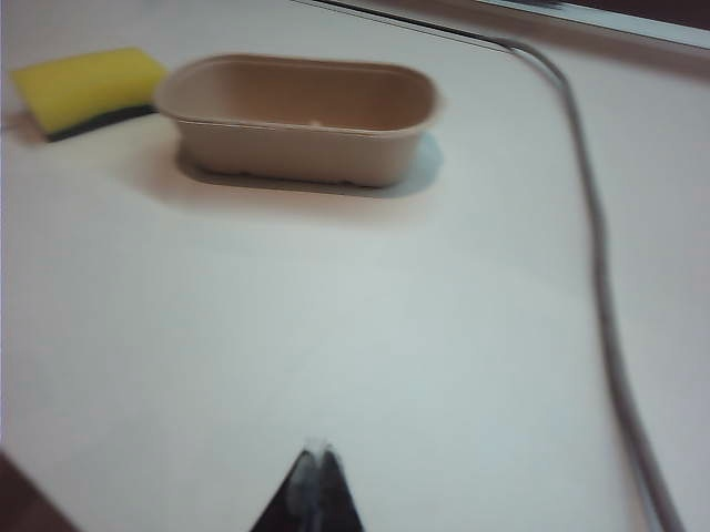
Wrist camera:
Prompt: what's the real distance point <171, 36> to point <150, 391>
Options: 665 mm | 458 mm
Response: 458 mm

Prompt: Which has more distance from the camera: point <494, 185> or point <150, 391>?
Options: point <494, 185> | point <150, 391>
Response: point <494, 185>

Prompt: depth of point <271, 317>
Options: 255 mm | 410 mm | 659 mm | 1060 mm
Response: 255 mm

